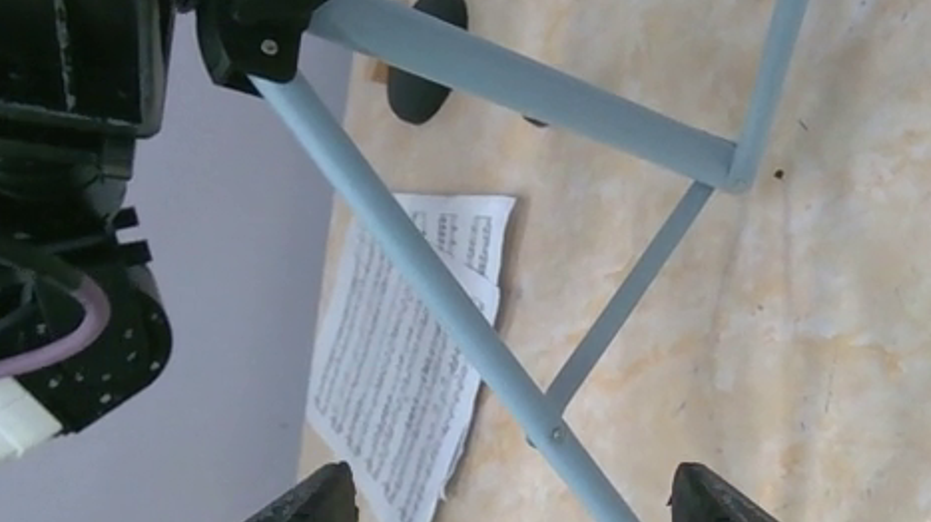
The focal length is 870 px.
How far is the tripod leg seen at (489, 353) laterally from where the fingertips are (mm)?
Laterally, the tripod leg seen at (489, 353) lies away from the gripper tips by 11mm to the left.
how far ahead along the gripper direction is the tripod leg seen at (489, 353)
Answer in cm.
Measured along the approach axis, the fingertips are short of the tripod leg seen at (489, 353) by 10.5cm.
